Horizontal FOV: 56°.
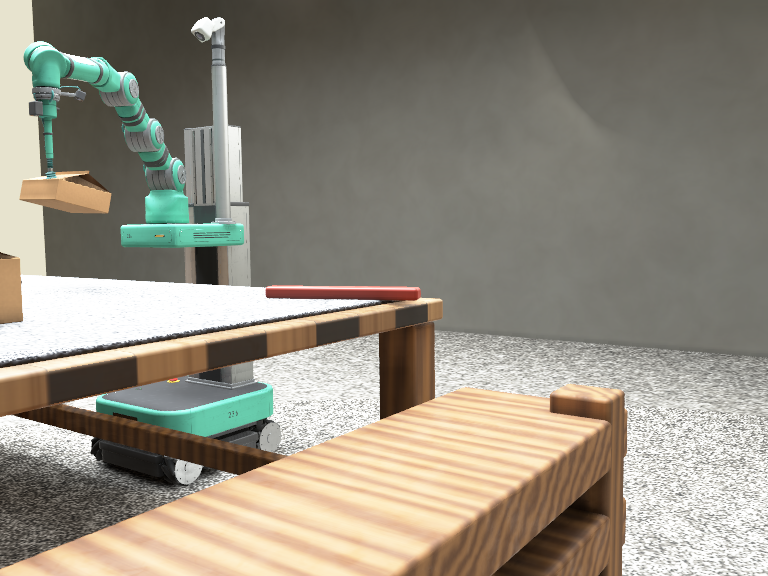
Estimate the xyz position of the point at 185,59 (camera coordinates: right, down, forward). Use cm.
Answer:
(-207.3, -238.6, 754.7)

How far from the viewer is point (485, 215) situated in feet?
18.703

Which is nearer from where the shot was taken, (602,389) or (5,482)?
(602,389)

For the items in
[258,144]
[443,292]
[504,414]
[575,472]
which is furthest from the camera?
[258,144]

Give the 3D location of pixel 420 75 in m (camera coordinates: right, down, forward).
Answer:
(0.300, -1.747, 5.941)

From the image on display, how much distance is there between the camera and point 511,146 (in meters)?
5.530

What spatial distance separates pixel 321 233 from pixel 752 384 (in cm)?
392.2

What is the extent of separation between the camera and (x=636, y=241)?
5.048m

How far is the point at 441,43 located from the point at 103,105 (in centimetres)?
454.6

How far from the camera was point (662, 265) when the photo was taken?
4960mm

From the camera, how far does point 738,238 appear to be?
467.6 centimetres

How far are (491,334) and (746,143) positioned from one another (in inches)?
88.87

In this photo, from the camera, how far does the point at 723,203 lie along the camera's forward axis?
4.711 m

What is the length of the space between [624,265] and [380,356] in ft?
12.606

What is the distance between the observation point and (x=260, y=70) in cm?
695.3

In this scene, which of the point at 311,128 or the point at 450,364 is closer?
the point at 450,364

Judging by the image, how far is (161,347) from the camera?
3.471ft

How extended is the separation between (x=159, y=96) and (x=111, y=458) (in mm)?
6062

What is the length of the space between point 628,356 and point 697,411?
1413 mm

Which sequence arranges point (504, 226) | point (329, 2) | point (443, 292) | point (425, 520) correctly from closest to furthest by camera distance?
1. point (425, 520)
2. point (504, 226)
3. point (443, 292)
4. point (329, 2)

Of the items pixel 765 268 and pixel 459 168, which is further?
pixel 459 168

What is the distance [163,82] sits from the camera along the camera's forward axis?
25.502ft

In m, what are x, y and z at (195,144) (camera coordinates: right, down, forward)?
(-0.724, -0.551, 2.775)
